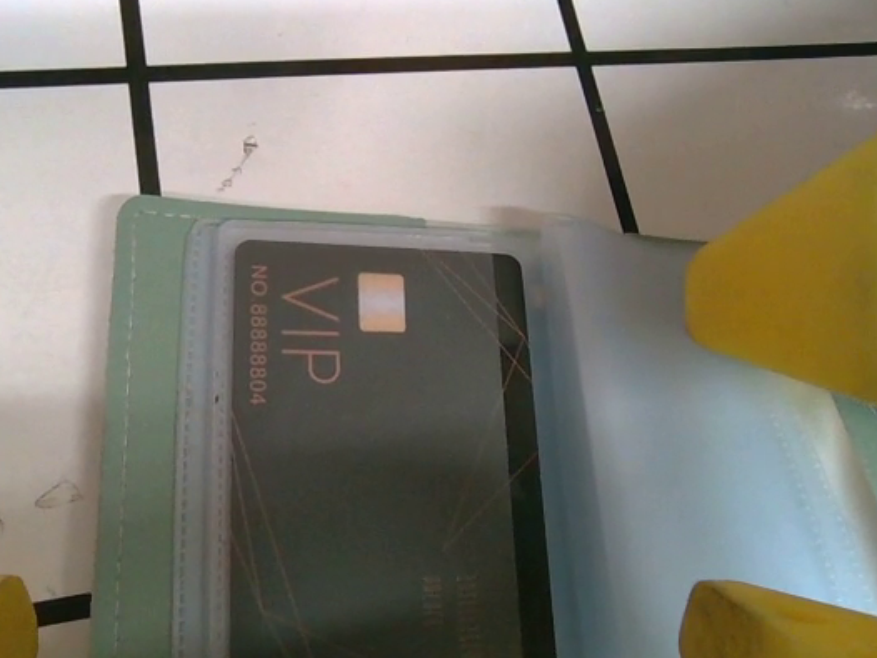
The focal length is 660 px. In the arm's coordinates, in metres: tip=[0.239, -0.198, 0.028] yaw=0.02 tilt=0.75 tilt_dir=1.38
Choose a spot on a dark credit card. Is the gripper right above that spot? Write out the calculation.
Dark credit card: at (390, 600)
Going straight down, the gripper lands at: (343, 605)
Offset right in the picture ≈ 0.008 m
Offset up in the picture ≈ 0.001 m
Picture right, in the arm's axes = (cos(yaw), sin(yaw)) = (cos(0.02), sin(0.02)) = (1.000, 0.020)
Picture up, in the arm's axes = (-sin(yaw), cos(yaw)) = (-0.020, 1.000)
Move = offset right * picture right + offset up * picture up = 0.008 * (1.000, 0.020) + 0.001 * (-0.020, 1.000) = (0.008, 0.001) m
New position = tip + move = (0.239, -0.198) + (0.008, 0.001) = (0.247, -0.197) m
Distance to move = sqrt(0.008^2 + 0.001^2) = 0.008 m
Lined up (within 0.02 m)? 0.008 < 0.02, so yes
